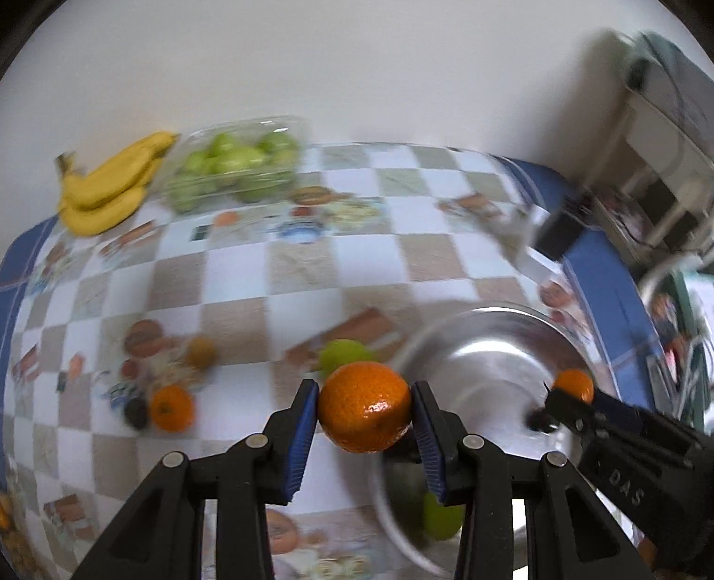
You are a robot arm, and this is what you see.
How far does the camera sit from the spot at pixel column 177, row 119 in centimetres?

30.2 cm

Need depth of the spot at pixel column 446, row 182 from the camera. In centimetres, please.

36.5 cm

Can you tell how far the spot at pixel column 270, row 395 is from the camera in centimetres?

20.7 cm

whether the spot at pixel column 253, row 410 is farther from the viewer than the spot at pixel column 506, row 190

no

